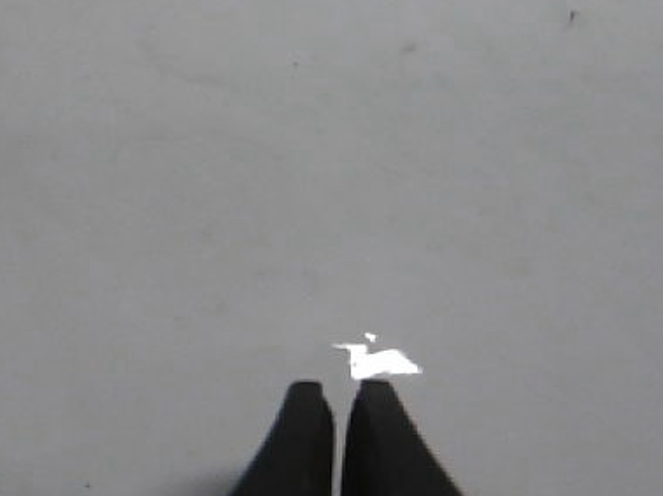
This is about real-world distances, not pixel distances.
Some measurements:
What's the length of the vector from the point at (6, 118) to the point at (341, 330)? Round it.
7 centimeters

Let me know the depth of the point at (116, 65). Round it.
16 centimeters

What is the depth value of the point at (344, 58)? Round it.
16 centimeters

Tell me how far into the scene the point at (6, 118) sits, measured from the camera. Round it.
16 centimeters

